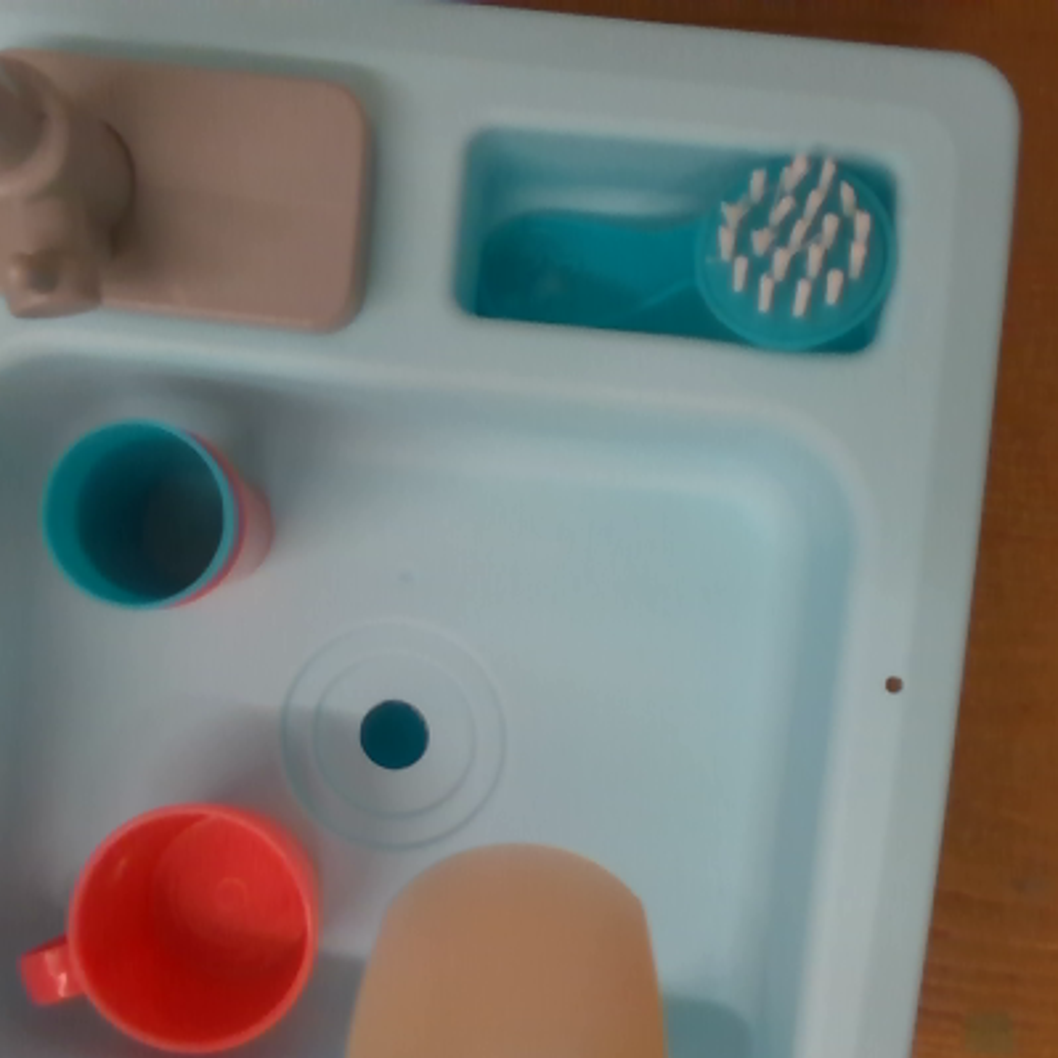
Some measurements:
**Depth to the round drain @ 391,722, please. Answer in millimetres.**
417 mm

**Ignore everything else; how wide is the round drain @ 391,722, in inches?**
2.2 in

